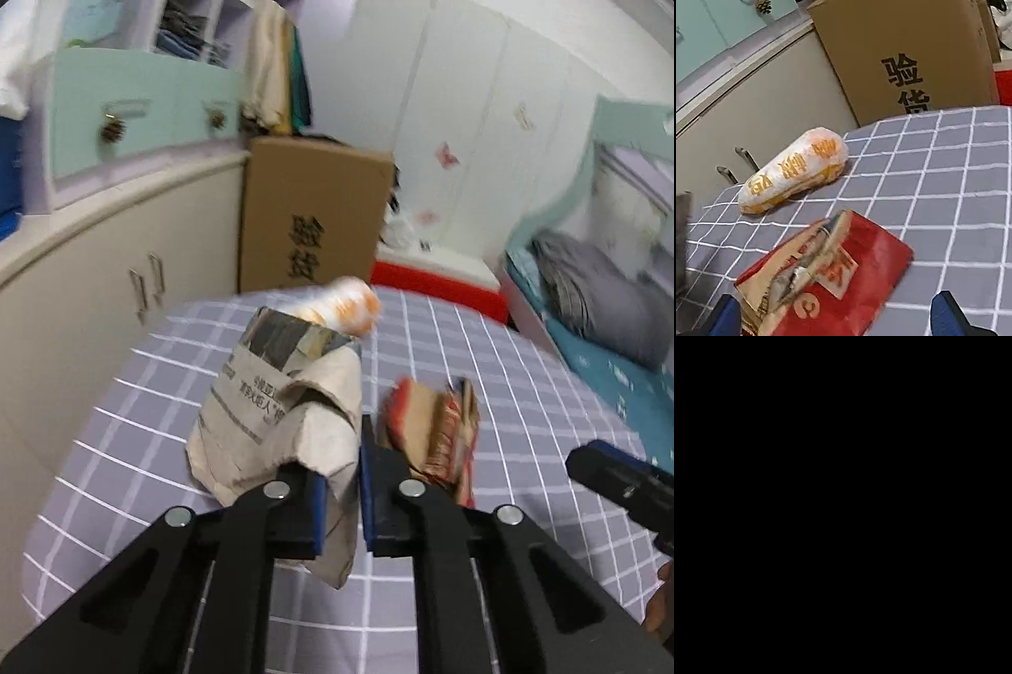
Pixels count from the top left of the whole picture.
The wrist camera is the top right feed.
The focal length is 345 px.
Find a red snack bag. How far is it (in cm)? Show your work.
Pixel: (834, 301)
Edge pixels: (762, 257), (864, 334)
Size in pixels = sqrt((864 - 762)^2 + (334 - 257)^2) = 128 px
Physical size ≈ 7.9 cm
Distance from the camera = focal length * physical size / size in pixels = 345 * 7.9 / 128 = 21.3 cm
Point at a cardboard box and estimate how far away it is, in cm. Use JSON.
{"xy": [906, 38], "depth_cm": 84.8}
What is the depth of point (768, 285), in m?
0.20
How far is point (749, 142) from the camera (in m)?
0.78
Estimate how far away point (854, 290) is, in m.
0.20
